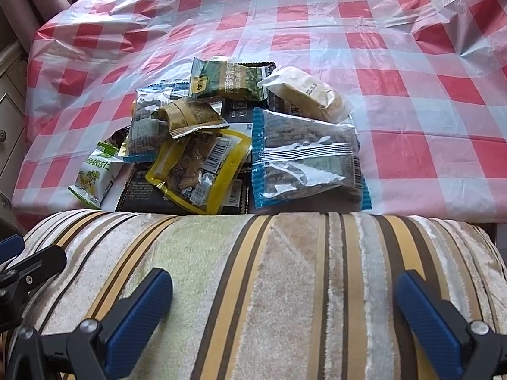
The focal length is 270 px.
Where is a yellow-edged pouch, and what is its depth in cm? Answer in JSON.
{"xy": [198, 171], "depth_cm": 20.3}
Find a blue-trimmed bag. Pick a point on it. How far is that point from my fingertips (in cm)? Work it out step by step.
Where the fingertips would meet: pixel (286, 266), depth ~ 12.9 cm
Blue-trimmed bag: pixel (306, 158), depth ~ 19.2 cm
Ahead = object depth - fingertip depth = 19.2 - 12.9 = 6.3 cm
Right of the fingertips ~ 1.5 cm
Down from the fingertips ~ -6.2 cm
Straight-line distance = sqrt(ahead**2 + right**2 + down**2) = sqrt(6.3**2 + 1.5**2 + (-6.2)**2) = 9.0 cm
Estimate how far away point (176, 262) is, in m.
0.126
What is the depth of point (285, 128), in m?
0.199
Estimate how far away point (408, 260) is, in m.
0.119
